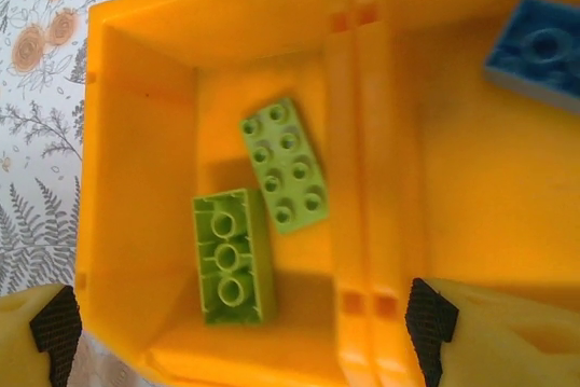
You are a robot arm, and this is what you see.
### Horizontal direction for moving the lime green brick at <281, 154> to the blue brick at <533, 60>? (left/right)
Right.

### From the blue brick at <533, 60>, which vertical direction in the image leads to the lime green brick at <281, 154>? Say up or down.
Down.

